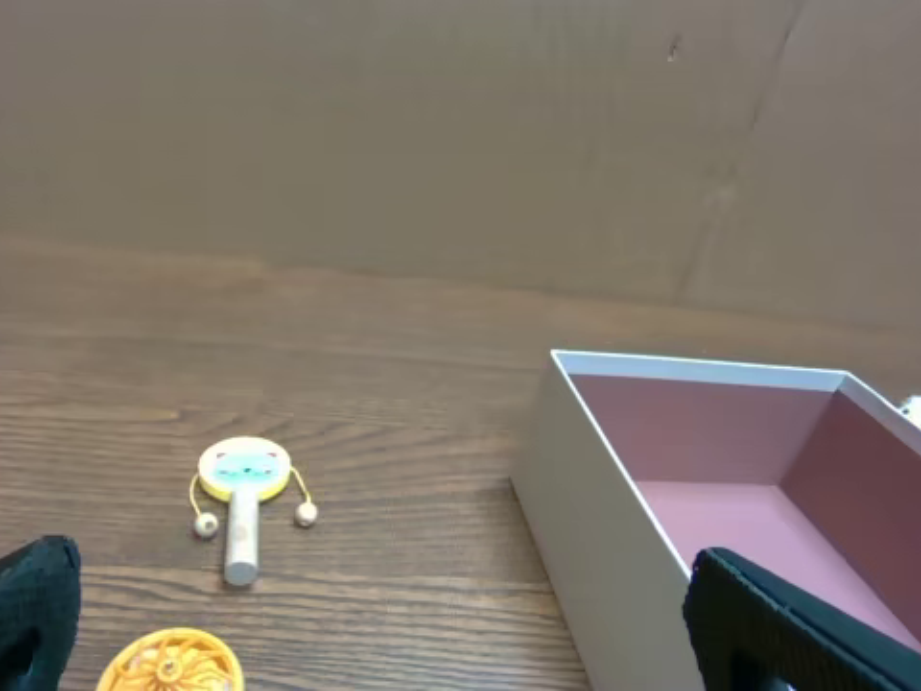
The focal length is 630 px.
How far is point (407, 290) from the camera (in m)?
0.597
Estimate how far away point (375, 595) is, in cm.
29.5
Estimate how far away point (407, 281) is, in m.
0.615
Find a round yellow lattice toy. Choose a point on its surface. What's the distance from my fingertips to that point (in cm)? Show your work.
Where the fingertips would meet: at (382, 568), depth: about 9.5 cm
Round yellow lattice toy: at (179, 661), depth: about 22.7 cm
Ahead = object depth - fingertip depth = 22.7 - 9.5 = 13.2 cm
Right of the fingertips: about -7.6 cm
Down from the fingertips: about 8.1 cm
Total distance = sqrt(ahead^2 + right^2 + down^2) = sqrt(13.2^2 + (-7.6)^2 + 8.1^2) = 17.3 cm
